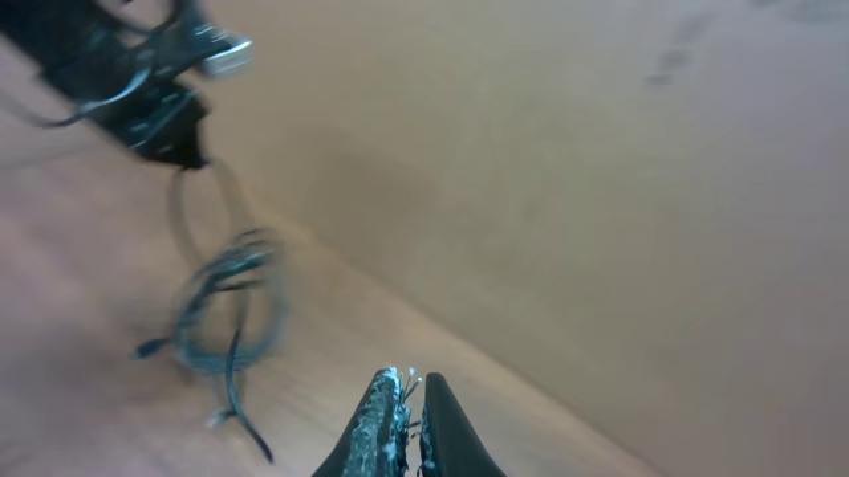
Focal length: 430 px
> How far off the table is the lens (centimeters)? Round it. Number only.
61
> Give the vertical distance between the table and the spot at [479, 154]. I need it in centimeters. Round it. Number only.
34
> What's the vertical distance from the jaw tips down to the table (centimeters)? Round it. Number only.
53
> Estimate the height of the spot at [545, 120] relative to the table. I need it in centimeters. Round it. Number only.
42
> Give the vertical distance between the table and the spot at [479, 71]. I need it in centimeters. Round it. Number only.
45
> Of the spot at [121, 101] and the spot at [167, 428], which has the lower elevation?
spot at [167, 428]
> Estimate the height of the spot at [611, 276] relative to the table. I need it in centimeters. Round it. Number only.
27
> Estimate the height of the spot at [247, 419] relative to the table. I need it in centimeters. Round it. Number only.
0
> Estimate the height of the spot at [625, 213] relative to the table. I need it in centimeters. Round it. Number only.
36
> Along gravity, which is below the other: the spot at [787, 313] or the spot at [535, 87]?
spot at [787, 313]
